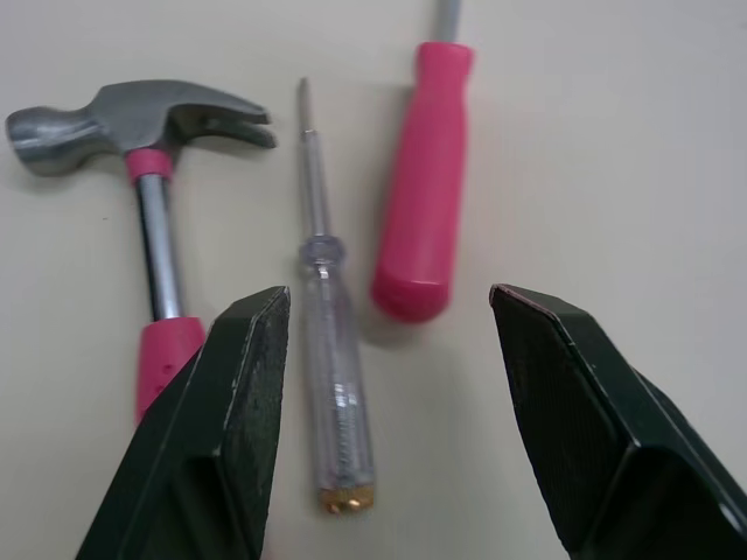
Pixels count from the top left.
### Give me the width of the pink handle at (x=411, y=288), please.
1.8 centimetres

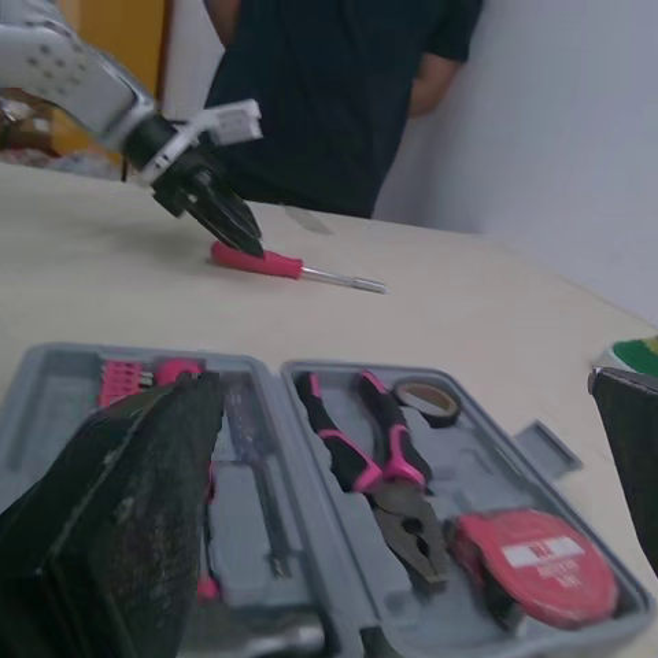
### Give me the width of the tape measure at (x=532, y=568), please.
5.8 centimetres

